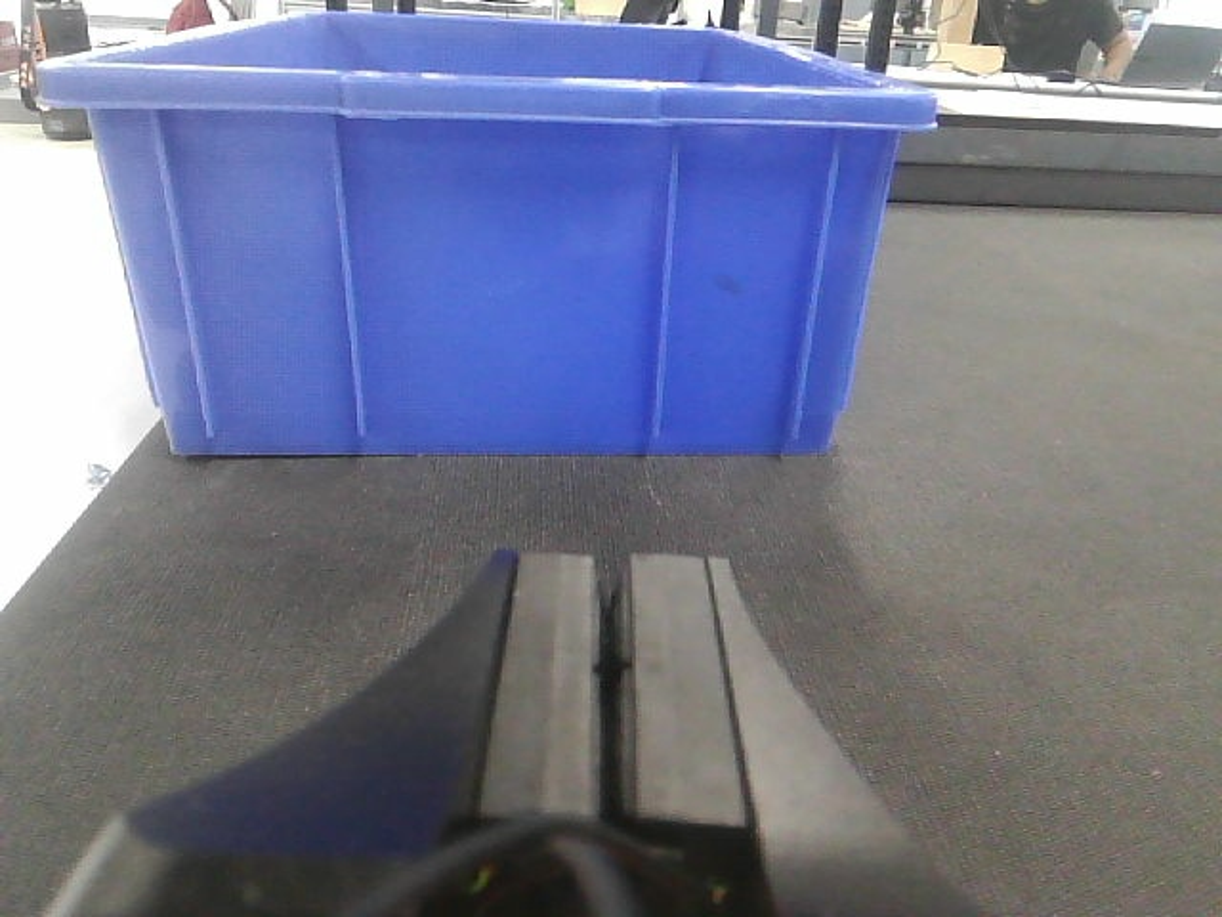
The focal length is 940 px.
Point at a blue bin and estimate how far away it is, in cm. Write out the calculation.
Pixel: (497, 268)
Edge pixels: (115, 234), (879, 234)
Size in pixels = 879 - 115 = 764 px
Real size ≈ 31.5 cm
Distance from the camera = focal length × real size / size in pixels = 940 × 31.5 / 764 = 38.8 cm
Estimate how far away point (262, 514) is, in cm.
38.8
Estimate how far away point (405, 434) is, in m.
0.431
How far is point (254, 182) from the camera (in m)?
0.371
